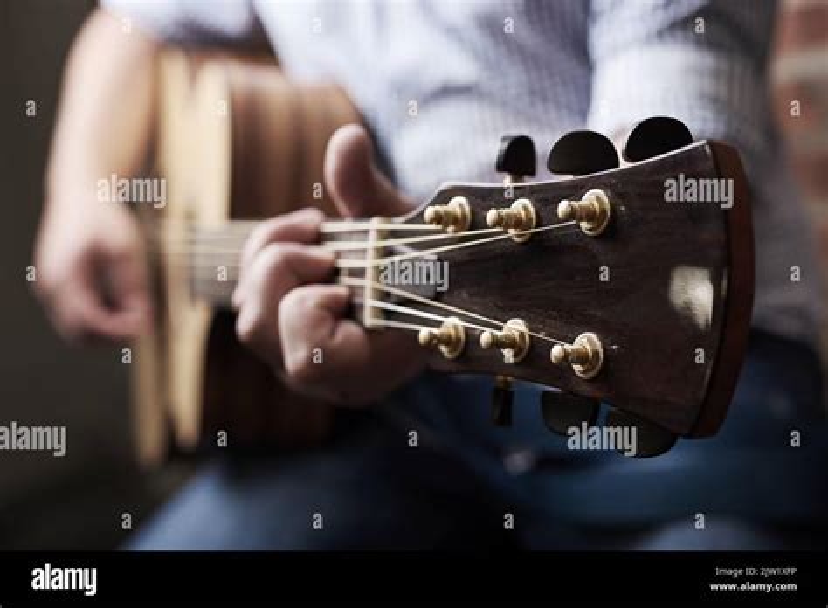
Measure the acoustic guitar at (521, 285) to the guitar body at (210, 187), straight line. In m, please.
0.45 m
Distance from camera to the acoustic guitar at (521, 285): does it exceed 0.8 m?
yes
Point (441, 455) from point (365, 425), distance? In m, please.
0.08 m
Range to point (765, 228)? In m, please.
1.56 m
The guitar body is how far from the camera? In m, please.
1.70 m
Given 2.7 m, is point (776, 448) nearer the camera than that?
yes
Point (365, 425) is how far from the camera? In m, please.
1.70 m
